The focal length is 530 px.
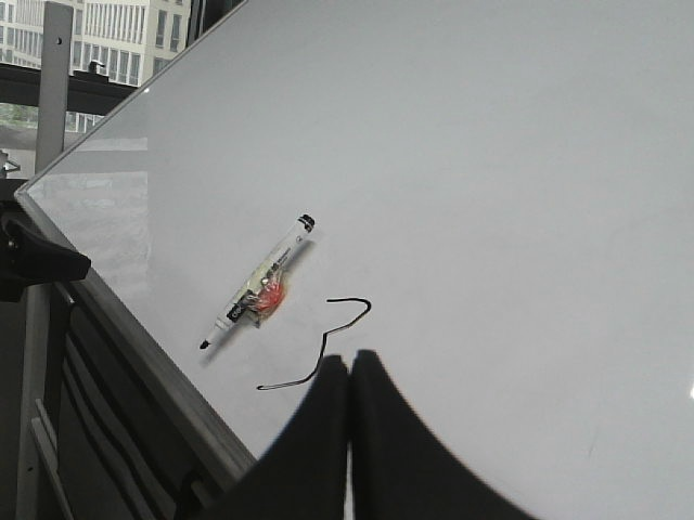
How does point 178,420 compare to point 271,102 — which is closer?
point 178,420

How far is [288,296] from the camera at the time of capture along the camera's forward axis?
0.440 metres

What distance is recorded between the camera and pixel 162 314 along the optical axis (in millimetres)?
500

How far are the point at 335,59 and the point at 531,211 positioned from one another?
1.244ft

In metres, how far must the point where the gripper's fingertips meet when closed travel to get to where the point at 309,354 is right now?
0.281

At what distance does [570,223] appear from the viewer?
0.367m

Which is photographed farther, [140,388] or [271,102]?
[271,102]

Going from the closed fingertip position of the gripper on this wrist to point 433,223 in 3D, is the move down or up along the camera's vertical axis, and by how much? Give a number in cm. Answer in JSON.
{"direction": "up", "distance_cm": 5.2}

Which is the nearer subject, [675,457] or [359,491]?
[359,491]

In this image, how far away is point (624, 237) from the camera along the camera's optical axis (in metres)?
0.343

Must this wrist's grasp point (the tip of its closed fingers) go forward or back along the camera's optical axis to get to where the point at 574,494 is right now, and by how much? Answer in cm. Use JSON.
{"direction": "forward", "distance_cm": 15.0}

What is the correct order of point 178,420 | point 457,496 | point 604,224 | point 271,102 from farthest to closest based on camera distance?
point 271,102, point 178,420, point 604,224, point 457,496

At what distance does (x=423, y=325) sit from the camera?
0.368m

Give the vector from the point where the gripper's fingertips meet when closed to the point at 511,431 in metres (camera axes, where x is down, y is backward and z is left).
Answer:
(0.071, -0.182, -0.089)

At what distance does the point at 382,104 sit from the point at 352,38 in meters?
0.165

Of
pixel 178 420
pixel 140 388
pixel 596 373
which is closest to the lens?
pixel 596 373

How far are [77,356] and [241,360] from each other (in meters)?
0.421

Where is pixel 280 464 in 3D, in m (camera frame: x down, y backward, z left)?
(0.029, -0.072, 0.010)

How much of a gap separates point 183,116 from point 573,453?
67.4 cm

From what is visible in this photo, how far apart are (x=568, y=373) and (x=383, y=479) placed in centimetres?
26.9

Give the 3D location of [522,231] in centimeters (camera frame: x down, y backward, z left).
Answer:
(-1.3, -38.1, -12.2)

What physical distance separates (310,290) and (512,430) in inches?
7.64

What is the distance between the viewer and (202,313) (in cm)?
47.4

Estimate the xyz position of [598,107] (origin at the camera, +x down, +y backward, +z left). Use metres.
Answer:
(-0.111, -0.421, -0.194)

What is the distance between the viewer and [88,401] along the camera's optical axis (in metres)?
0.691

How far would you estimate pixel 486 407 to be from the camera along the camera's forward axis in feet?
1.030

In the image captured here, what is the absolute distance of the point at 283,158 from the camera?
0.579 meters
